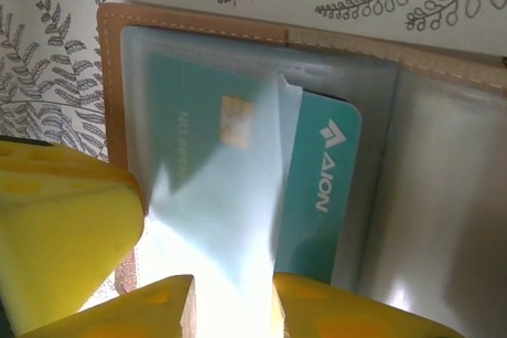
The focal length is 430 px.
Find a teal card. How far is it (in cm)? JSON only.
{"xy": [327, 135], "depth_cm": 8.1}
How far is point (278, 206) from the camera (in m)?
0.09
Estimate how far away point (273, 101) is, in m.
0.09
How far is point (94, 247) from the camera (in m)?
0.10
